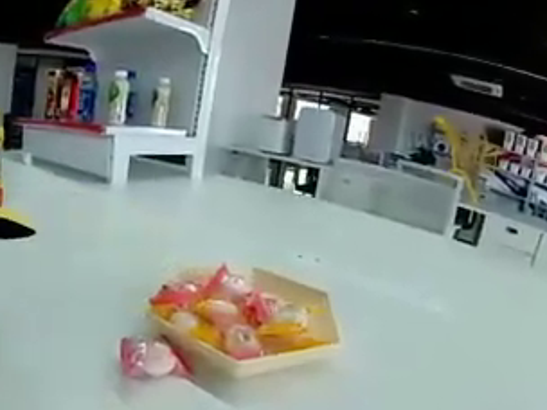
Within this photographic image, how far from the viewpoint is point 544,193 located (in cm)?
624.7

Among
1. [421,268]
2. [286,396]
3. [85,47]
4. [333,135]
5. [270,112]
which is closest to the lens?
[286,396]

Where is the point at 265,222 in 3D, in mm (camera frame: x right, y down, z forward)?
(-18, 39, 878)

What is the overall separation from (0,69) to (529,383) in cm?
765.2

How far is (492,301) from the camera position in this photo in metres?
0.610

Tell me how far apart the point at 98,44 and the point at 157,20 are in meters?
0.473

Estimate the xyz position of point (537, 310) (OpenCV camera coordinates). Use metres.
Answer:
(0.529, 0.188, 0.602)

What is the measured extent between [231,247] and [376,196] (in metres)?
0.722

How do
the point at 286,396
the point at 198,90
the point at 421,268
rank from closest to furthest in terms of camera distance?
the point at 286,396 → the point at 421,268 → the point at 198,90

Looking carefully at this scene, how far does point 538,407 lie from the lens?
1.005ft

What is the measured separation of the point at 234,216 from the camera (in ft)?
2.873

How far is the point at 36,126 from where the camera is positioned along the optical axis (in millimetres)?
1194

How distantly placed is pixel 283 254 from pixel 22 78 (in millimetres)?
7058

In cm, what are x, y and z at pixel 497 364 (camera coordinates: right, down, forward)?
(29.3, 19.3, 39.5)

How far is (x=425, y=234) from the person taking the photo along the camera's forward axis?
41.65 inches

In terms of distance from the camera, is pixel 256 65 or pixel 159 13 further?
pixel 256 65

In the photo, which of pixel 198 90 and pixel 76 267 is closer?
pixel 76 267

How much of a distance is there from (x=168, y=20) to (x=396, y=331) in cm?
104.8

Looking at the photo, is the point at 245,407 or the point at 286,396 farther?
the point at 286,396

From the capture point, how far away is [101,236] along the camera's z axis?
61.5 cm

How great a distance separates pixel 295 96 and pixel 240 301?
650.7cm

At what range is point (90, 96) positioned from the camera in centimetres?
120.0

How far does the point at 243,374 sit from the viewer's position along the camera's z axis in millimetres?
308
